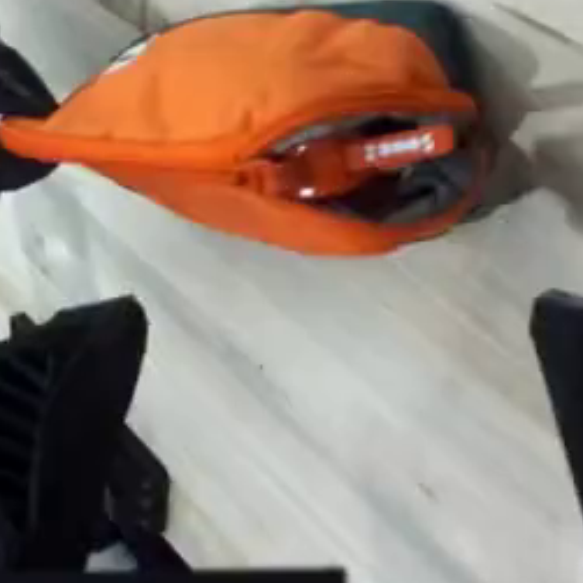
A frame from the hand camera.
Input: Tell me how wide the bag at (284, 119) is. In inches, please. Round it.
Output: approximately 3 inches
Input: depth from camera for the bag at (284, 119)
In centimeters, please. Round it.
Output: approximately 24 centimeters
